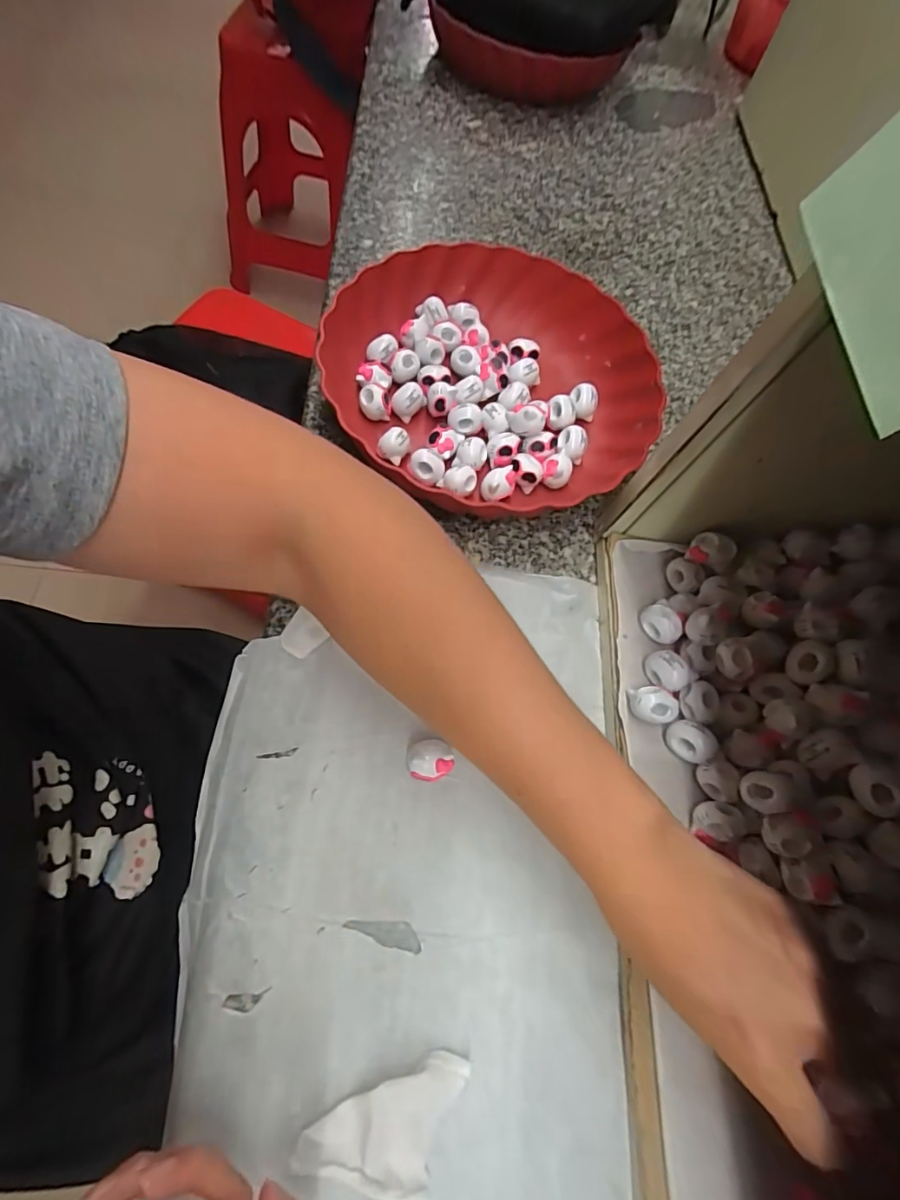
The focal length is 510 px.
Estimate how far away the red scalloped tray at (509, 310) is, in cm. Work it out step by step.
Edges: (319, 381), (662, 381)
Real span ≈ 26.1 cm
Apparent span = 662 - 319 = 343 px
Distance from the camera = focal length · real span / apparent span = 510 · 26.1 / 343 = 38.8 cm
